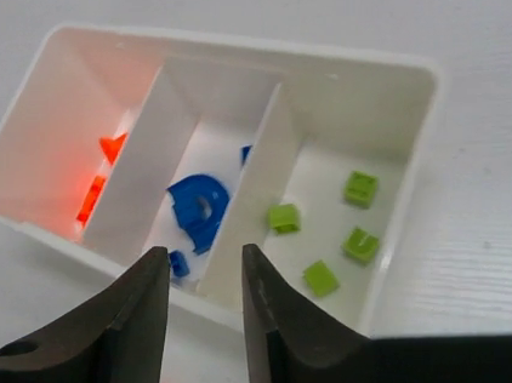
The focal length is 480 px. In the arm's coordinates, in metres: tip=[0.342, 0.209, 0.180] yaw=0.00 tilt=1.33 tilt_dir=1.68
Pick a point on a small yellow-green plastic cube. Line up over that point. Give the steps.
Small yellow-green plastic cube: at (360, 187)
Spot straight below the gripper: (320, 330)
Error right in the image ≈ 0.035 m
Error up in the image ≈ 0.079 m
Image right, in the arm's axes = (cos(yaw), sin(yaw)) = (cos(0.00), sin(0.00)) = (1.000, 0.000)
Image up, in the arm's axes = (-sin(yaw), cos(yaw)) = (0.000, 1.000)
Move = error right × image right + error up × image up = 0.035 × (1.000, 0.000) + 0.079 × (0.000, 1.000) = (0.035, 0.079) m
Goal = tip + move = (0.342, 0.209) + (0.035, 0.079) = (0.377, 0.288) m
Length of the move = √(0.035² + 0.079²) = 0.086 m
Lined up before moving (within 0.02 m)? 0.086 ≥ 0.02, so no
